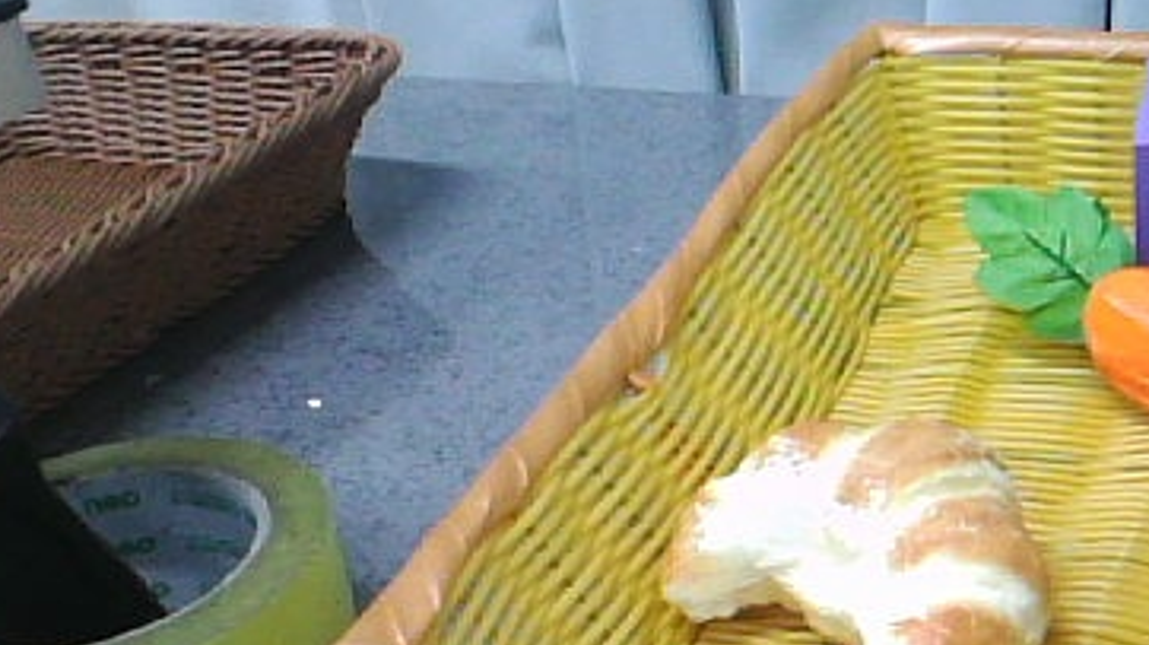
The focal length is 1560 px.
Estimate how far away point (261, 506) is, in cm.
39.8
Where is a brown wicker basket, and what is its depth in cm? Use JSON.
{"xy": [125, 150], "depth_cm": 71.6}
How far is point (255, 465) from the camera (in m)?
0.413
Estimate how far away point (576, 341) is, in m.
0.574
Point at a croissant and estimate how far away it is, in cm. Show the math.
Pixel: (887, 532)
Edges: (824, 636), (966, 429)
Apparent size = sqrt((966 - 824)**2 + (636 - 429)**2) = 251 px
True size ~ 6.2 cm
Distance = focal length * true size / apparent size = 1560 * 6.2 / 251 = 38.5 cm
